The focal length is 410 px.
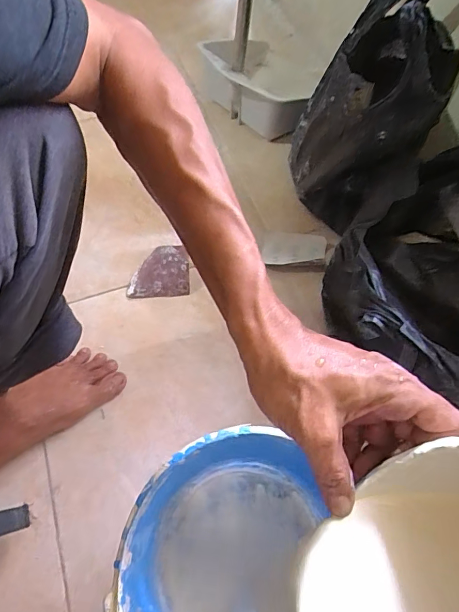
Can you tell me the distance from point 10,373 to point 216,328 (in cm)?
29.1

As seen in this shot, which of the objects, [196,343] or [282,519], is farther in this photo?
[196,343]

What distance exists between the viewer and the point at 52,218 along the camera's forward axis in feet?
0.964

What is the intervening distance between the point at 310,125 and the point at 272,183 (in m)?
0.129

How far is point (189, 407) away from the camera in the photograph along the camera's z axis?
0.543 m

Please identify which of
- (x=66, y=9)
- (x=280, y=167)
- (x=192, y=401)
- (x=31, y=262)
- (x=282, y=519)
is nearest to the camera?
(x=66, y=9)

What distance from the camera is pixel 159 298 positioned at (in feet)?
2.028

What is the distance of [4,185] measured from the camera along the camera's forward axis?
253mm

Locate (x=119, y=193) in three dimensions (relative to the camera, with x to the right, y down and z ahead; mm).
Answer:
(-190, -193, 693)

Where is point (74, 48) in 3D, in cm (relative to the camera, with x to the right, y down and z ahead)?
(-9.5, -15.7, 24.3)

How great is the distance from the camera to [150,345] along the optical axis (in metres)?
0.588

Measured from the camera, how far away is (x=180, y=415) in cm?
53.8

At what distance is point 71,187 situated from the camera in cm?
30.4

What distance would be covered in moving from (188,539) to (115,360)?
243mm

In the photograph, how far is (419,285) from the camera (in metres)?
0.484

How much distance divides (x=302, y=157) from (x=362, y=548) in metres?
0.566

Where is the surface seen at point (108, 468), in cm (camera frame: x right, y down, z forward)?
(-15.1, 20.4, 50.9)

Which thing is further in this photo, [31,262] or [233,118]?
[233,118]

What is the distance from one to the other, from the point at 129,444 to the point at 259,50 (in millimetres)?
818

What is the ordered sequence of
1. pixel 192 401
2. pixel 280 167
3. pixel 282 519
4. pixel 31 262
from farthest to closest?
pixel 280 167
pixel 192 401
pixel 282 519
pixel 31 262

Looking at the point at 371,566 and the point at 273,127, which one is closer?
the point at 371,566

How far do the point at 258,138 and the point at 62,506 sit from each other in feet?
2.258

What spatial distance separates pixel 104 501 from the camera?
0.493 meters
